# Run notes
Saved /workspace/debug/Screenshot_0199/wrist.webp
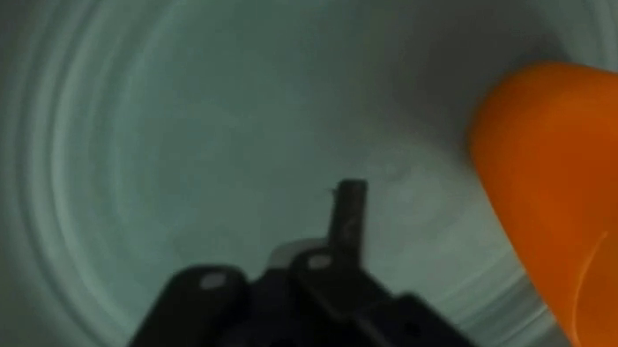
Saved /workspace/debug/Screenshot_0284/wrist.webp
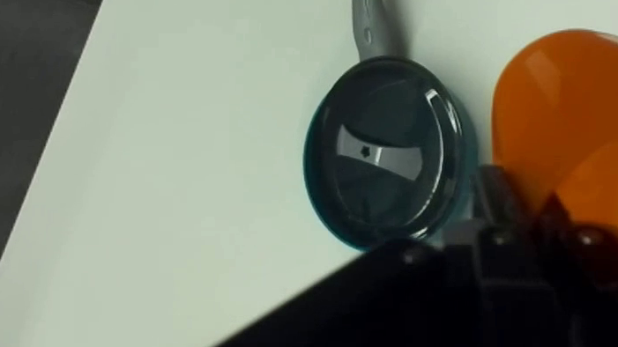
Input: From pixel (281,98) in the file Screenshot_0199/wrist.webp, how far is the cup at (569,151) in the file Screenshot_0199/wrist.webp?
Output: approx. 3.4 inches
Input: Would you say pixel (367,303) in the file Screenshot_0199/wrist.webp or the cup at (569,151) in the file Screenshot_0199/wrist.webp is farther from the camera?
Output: the cup at (569,151) in the file Screenshot_0199/wrist.webp
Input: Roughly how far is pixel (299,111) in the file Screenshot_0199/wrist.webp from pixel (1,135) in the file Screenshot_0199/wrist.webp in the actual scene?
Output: approx. 3.2 inches
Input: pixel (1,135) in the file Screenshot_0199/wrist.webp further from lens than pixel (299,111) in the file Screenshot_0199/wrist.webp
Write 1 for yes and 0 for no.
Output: 0
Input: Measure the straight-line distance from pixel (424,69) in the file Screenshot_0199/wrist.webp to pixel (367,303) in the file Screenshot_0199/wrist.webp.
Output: approx. 4.8 inches
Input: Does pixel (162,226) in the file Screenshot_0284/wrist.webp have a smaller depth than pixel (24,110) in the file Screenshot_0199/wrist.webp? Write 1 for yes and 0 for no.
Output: 0
